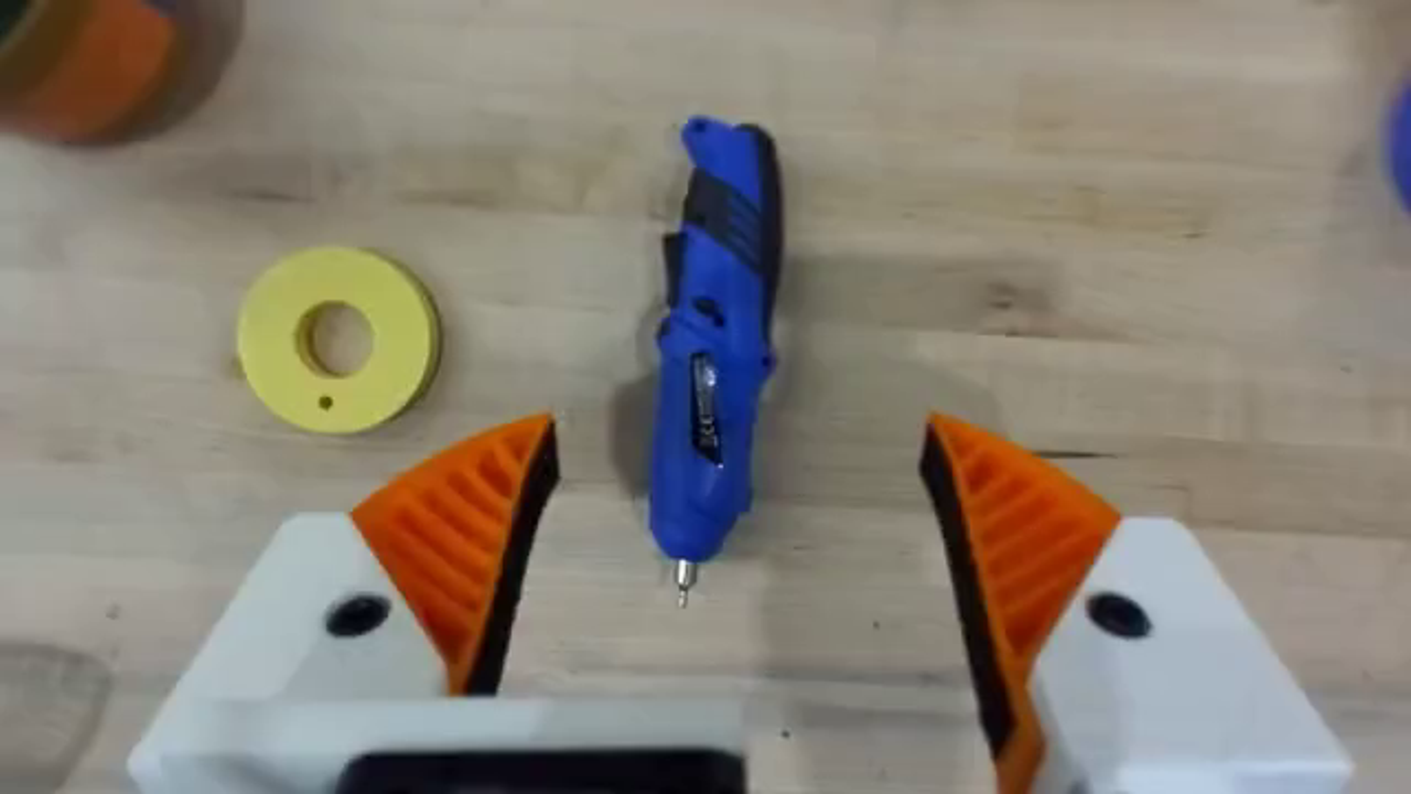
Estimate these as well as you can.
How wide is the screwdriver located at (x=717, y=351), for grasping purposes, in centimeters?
~5.3cm
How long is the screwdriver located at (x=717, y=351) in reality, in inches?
~7.9in
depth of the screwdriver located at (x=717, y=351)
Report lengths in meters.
~0.362m
